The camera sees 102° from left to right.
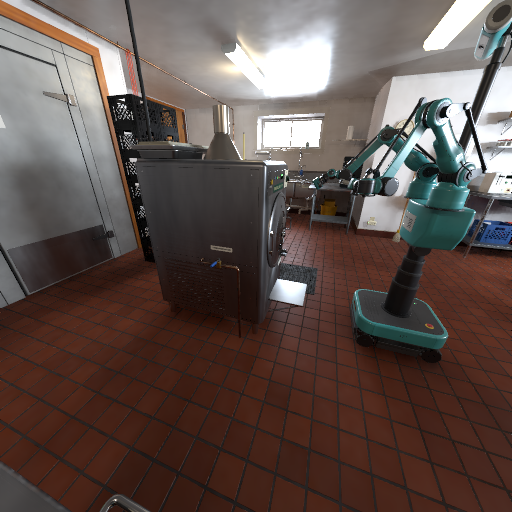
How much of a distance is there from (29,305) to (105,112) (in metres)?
2.278

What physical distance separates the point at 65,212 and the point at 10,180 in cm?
47.1

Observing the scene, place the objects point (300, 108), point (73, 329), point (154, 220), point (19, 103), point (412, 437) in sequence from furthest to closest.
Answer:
1. point (300, 108)
2. point (19, 103)
3. point (73, 329)
4. point (154, 220)
5. point (412, 437)

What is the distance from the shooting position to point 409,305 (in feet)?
4.811

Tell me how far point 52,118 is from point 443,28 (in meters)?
3.838

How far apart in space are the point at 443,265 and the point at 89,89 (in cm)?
488.8

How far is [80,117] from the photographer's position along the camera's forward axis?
2237 mm

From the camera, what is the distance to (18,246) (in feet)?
6.277

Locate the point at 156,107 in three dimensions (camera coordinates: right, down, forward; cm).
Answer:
(-108.0, -161.2, 221.9)

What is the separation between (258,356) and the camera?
57.09 inches

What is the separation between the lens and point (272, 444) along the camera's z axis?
0.999 m

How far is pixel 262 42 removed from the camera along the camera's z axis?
232.5 cm

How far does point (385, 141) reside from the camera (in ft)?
4.409

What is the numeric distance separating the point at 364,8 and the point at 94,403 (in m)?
3.590

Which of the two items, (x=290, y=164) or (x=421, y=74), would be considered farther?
(x=290, y=164)

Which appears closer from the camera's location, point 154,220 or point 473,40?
point 154,220

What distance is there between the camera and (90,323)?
5.633 ft

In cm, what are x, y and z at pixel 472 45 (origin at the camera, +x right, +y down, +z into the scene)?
(245.3, -238.5, 231.6)

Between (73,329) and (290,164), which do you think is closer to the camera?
(73,329)

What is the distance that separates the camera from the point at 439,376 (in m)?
1.334

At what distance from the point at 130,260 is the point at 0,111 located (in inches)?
67.92

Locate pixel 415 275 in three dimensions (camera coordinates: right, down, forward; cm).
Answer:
(106.8, 13.1, 136.9)

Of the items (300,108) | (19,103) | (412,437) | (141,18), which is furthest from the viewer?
(300,108)
